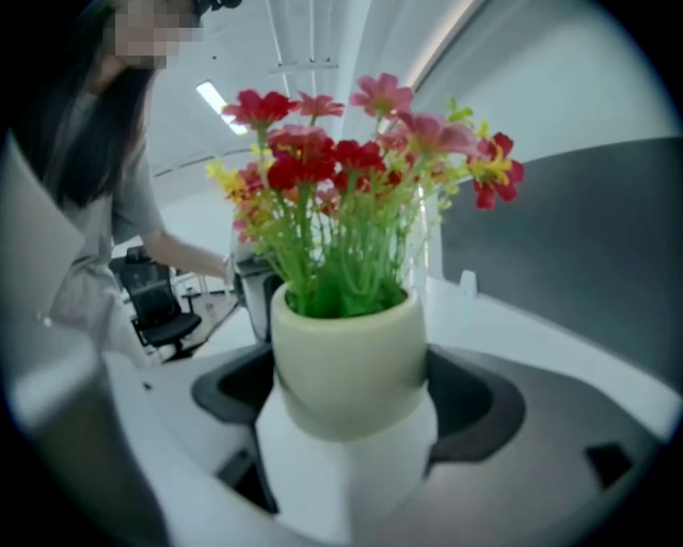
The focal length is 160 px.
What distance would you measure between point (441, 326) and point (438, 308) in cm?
6.9

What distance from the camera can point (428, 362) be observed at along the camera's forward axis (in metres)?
0.070

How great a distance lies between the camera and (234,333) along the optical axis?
0.946 feet

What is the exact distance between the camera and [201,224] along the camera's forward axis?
122.61 inches

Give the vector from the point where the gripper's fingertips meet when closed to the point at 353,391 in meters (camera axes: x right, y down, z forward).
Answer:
(0.011, -0.007, -0.054)

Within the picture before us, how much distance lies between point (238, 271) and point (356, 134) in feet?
5.723

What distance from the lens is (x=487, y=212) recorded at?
23.2 centimetres

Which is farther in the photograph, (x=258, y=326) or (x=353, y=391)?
(x=258, y=326)

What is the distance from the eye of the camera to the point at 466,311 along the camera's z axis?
10.22 inches

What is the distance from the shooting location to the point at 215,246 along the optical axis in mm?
3193

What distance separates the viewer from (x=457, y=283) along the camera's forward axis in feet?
1.158

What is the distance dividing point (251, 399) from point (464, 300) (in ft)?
1.276

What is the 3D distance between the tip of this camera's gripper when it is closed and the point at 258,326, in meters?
0.058

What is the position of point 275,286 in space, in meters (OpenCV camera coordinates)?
(-0.072, 0.017, 0.164)

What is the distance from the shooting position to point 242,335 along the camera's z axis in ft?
0.910

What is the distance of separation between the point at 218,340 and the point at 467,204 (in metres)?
0.587

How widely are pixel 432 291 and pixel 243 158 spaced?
479.2cm

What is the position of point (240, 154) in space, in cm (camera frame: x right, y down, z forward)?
(-261.0, -296.6, 317.9)

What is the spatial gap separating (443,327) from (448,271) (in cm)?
19.9

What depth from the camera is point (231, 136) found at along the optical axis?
8.453ft

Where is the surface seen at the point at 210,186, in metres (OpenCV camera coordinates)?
(-3.292, -2.096, 3.079)
